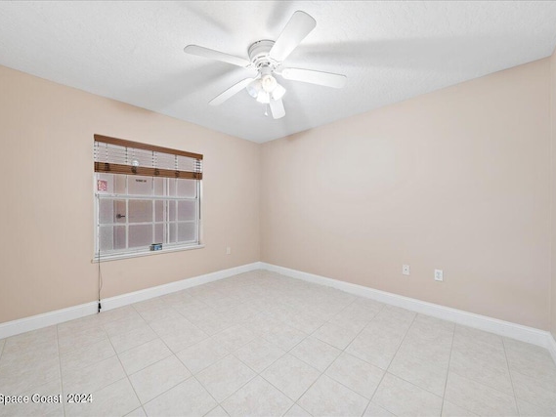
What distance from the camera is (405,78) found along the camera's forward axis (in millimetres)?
2399

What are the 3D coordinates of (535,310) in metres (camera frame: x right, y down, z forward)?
(2.29, 0.90, 2.15)

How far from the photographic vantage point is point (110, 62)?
6.68 ft

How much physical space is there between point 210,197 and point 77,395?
2746mm

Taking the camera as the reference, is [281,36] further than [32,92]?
No

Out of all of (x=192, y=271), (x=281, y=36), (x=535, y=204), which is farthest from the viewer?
(x=192, y=271)

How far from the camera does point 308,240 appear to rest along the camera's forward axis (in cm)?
389

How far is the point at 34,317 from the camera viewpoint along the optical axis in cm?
220

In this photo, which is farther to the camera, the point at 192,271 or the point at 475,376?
the point at 192,271

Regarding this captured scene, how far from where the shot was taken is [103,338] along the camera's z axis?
210 cm

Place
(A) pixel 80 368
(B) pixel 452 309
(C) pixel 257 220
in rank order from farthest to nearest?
(C) pixel 257 220 > (B) pixel 452 309 > (A) pixel 80 368

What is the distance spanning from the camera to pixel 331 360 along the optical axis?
1.86 m

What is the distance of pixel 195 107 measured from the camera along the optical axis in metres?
2.99

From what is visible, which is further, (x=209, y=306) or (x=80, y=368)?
(x=209, y=306)

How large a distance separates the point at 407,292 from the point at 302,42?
289 cm

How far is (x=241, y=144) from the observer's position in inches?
169

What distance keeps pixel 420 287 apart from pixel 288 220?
2.15 meters

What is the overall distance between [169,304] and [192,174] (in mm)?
1887

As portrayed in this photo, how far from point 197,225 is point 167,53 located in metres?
2.44

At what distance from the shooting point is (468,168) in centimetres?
246

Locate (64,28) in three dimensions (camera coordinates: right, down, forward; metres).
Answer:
(-1.57, -1.32, 1.64)

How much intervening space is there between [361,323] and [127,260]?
2.87m

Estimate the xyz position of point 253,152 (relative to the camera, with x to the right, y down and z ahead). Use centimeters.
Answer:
(-49, -109, 452)
